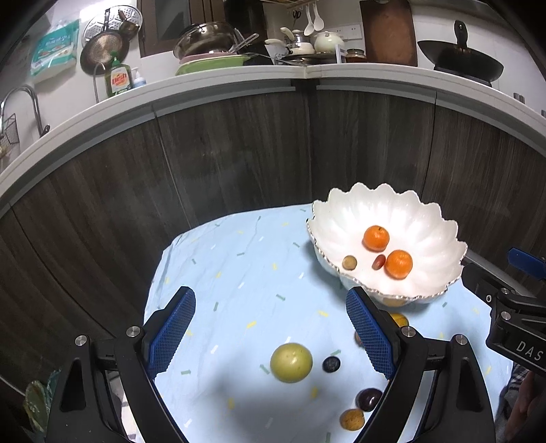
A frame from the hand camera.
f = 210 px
Query: I need to know which is nearer the camera, the spot at pixel (340, 174) or the blue cloth at (239, 273). Answer in a sentence.
Result: Comparing the spot at pixel (340, 174) with the blue cloth at (239, 273), the nearer to the camera is the blue cloth at (239, 273).
Query: Based on this photo, what's the distance between the spot at pixel (114, 319) and the blue cloth at (239, 273) (centimeters)? Answer in a sentence.
Result: From the spot at pixel (114, 319) to the blue cloth at (239, 273) it is 45.3 cm.
Query: Give me the depth of the spot at pixel (299, 127). Use centimeters. Answer in a sentence.
Result: The camera is separated from the spot at pixel (299, 127) by 58.9 cm.
Query: distance from camera to the green round fruit at (291, 362) (centimeters)? Answer in a sentence.
Result: The green round fruit at (291, 362) has a depth from the camera of 18.8 cm.
Query: Going by depth from the camera, is the spot at pixel (264, 373) the nearer one relative to the spot at pixel (114, 319)?
Result: yes
